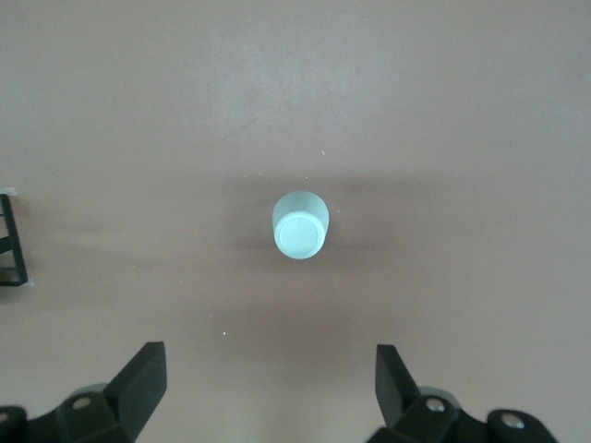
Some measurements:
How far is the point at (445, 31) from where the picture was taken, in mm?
417
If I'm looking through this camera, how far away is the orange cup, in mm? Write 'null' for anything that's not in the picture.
null
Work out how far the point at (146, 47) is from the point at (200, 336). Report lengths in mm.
398
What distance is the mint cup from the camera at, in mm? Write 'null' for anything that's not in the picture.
397
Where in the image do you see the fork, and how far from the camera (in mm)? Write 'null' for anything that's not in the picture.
null
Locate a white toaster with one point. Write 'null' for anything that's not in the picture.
null
